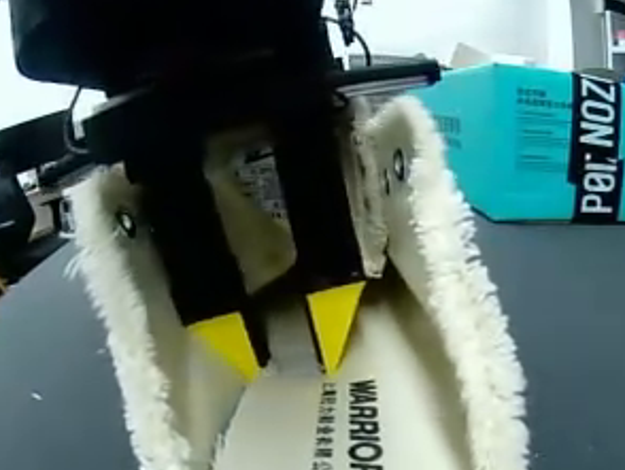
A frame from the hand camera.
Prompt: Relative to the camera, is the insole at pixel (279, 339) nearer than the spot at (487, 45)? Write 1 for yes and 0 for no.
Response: 1

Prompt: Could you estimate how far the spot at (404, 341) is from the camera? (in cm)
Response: The depth is 13.8 cm.

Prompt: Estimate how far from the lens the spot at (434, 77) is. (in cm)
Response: About 13.6 cm from the camera.

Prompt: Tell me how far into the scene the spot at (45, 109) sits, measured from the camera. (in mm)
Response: It's 2681 mm away.

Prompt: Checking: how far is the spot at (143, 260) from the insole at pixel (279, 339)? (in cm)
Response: Best guess: 5.7 cm.

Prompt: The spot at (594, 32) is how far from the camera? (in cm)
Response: Estimated at 274.2 cm.

